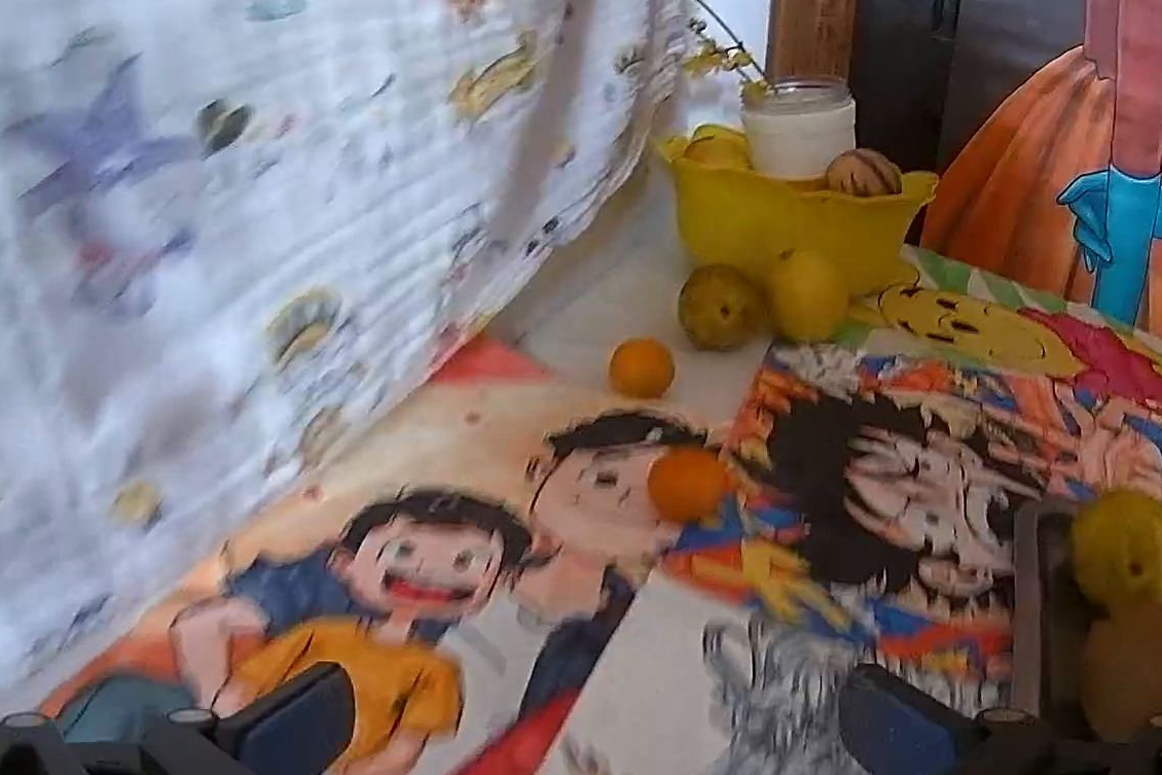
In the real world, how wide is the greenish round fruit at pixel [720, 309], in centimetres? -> 5.2 cm.
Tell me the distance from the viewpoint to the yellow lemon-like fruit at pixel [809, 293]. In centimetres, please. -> 44.5 cm.
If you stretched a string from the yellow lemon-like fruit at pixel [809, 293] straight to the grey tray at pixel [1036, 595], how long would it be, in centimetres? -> 24.4 cm.
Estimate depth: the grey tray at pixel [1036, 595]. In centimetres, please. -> 26.8 cm.
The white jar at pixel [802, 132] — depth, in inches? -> 17.9 in.
